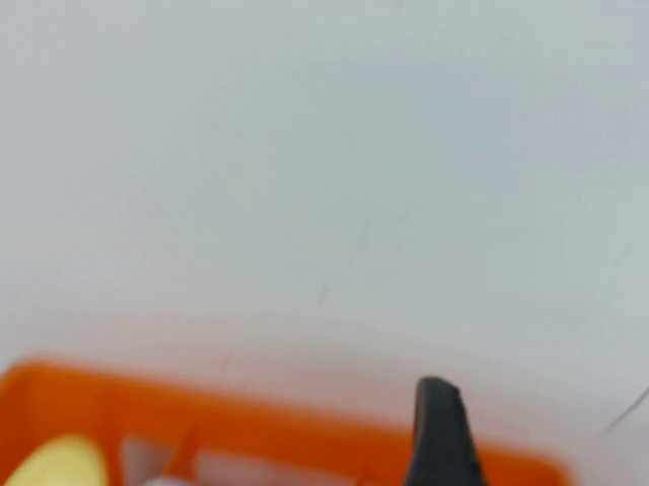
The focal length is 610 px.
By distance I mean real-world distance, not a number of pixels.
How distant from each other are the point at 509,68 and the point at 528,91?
13mm

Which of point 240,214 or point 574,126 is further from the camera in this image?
point 240,214

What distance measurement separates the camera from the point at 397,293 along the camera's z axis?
1.004 feet

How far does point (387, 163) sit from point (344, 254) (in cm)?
5.0

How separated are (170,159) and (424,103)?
4.85 inches

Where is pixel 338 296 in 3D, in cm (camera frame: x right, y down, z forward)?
(0.8, 2.0, 31.2)

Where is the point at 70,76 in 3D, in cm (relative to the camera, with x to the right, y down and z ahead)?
(-11.9, -8.5, 29.2)

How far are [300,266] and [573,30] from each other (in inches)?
6.28

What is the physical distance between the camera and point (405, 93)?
10.66 inches

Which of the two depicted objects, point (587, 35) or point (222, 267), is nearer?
point (587, 35)

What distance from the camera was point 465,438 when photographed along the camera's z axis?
90mm

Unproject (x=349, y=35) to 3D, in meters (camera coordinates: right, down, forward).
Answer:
(0.011, -0.095, 0.266)

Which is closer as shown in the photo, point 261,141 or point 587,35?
point 587,35

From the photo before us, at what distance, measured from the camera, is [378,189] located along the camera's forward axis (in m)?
0.288

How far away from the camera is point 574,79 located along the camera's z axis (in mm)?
258

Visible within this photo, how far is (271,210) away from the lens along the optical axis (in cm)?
30.0

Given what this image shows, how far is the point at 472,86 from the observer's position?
0.871ft

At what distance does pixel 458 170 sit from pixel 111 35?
0.170 m

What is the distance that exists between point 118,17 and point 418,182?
0.509 feet

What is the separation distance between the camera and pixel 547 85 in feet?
0.856

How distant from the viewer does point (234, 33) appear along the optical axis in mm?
273
